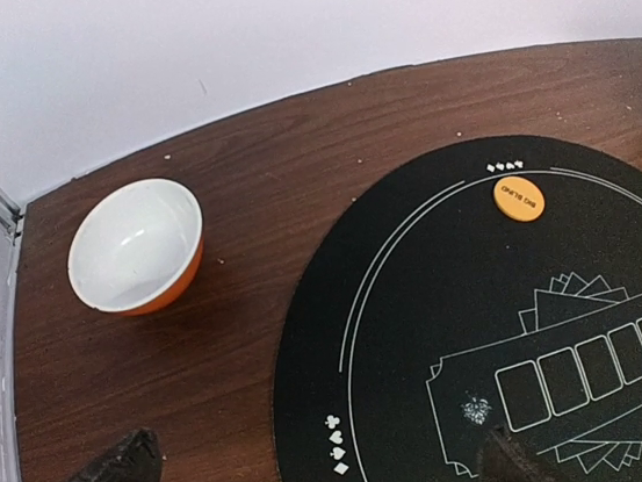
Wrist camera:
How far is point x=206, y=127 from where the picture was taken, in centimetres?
41.8 centimetres.
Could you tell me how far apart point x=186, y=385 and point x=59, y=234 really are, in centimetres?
23.5 centimetres.
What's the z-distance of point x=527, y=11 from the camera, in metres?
0.431 metres.
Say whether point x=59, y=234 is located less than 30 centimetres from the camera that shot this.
Nope.
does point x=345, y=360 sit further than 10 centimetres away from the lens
Yep.
